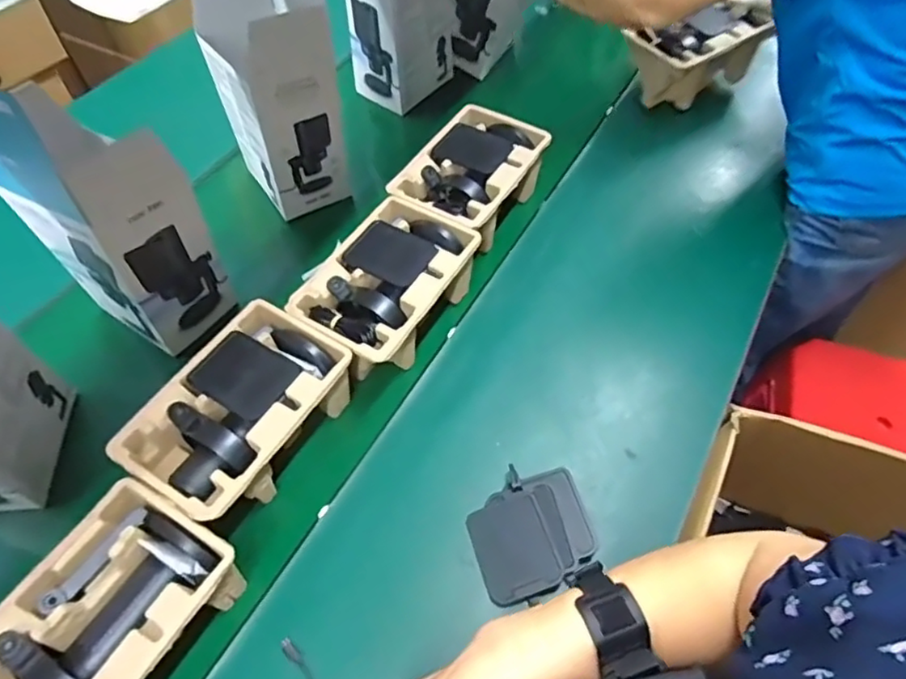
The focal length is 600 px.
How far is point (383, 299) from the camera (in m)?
0.721
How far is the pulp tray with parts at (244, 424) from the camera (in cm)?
66.7
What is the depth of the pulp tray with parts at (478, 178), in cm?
88.4
